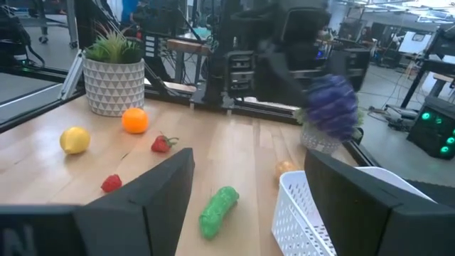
What forward distance along the gripper's axis separates the fingertips from the orange pumpkin at 285,166? 27 centimeters or so.
Q: lateral offset of the orange pumpkin at 285,166 from the end effector's fingertips. About 9 centimeters right.
Using the camera on my hand, how far up or down is the orange pumpkin at 285,166 from where I point? Approximately 16 centimeters down.
